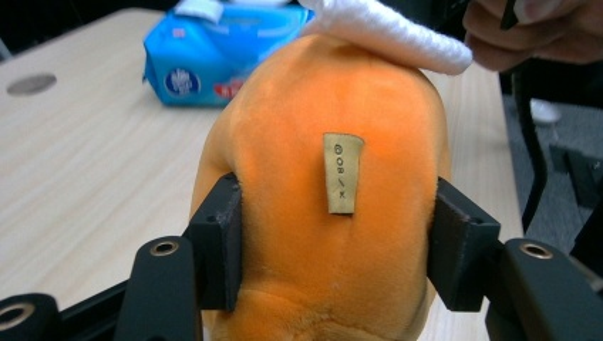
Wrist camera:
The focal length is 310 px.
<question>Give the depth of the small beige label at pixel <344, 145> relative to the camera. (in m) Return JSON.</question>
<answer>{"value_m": 0.078}</answer>
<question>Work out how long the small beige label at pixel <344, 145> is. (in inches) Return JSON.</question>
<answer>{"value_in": 0.8}</answer>
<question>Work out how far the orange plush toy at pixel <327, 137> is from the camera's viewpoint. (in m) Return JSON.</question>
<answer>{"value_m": 0.078}</answer>
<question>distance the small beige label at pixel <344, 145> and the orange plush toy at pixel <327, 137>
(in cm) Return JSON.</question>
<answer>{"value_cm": 0.5}</answer>
